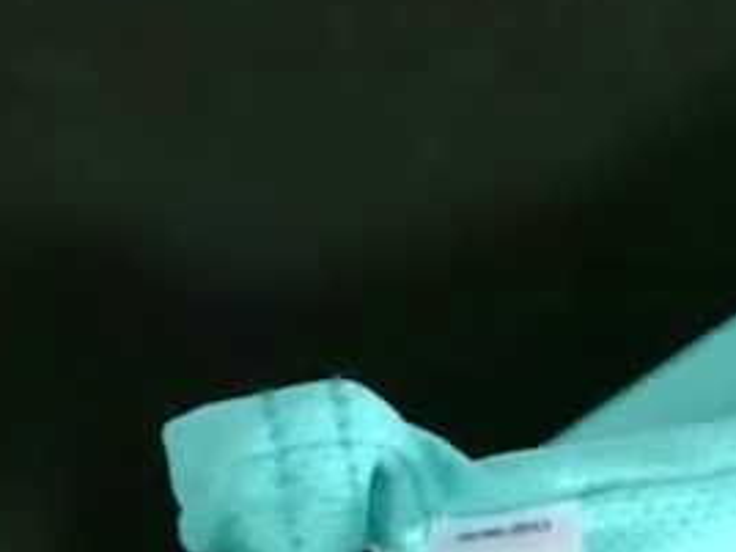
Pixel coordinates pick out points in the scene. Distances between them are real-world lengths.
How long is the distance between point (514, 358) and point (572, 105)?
0.102 ft

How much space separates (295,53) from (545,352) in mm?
47

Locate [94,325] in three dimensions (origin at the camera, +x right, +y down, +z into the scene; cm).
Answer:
(-3.4, 0.6, 15.9)

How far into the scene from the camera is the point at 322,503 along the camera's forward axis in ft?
0.418

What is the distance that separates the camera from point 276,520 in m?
0.127

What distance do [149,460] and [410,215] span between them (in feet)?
0.149

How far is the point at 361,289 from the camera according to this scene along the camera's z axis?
156 millimetres

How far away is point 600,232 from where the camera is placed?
15.3 centimetres

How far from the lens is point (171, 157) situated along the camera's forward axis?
0.157m

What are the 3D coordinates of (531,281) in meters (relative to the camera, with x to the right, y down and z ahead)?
(0.020, 0.001, 0.154)

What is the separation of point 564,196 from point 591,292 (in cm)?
1.2

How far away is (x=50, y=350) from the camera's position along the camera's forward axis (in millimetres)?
159

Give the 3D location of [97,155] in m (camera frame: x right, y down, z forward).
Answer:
(-0.033, -0.015, 0.157)

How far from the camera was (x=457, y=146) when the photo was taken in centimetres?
15.4

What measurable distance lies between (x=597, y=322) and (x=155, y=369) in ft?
0.183

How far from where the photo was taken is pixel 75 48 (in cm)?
15.7

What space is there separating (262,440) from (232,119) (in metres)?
0.046

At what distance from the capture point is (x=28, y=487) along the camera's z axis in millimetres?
161
